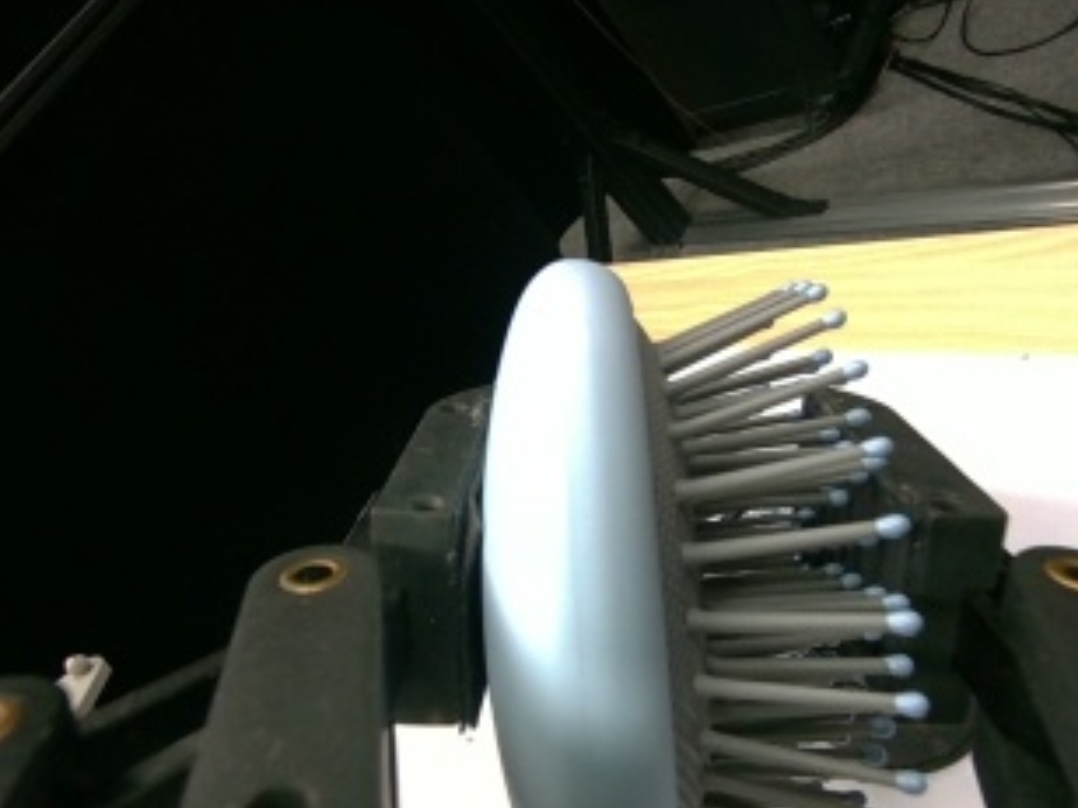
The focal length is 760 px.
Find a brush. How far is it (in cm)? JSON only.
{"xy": [701, 669], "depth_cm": 7.9}
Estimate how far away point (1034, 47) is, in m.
1.38
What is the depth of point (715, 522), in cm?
8.9
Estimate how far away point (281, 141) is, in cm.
118.4
